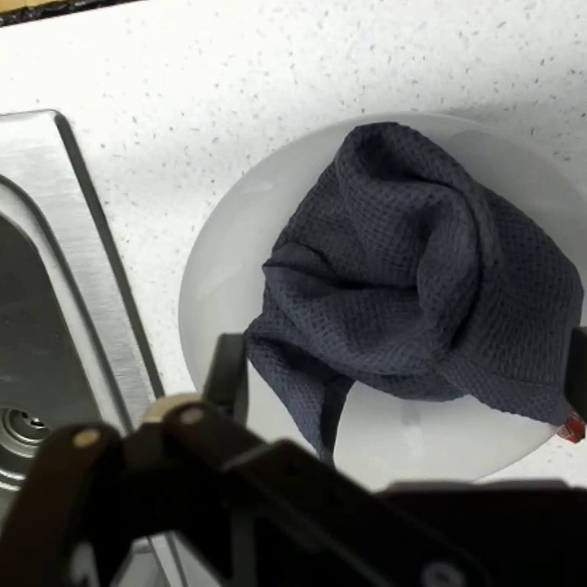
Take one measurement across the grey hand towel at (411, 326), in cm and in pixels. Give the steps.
Actual size ~ 15.2 cm
Edges: (286, 226), (522, 415)
Size in the image = sqrt((522 - 286)**2 + (415 - 226)**2) = 302 px
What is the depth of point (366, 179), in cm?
26.8
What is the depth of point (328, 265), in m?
0.32
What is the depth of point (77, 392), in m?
0.43
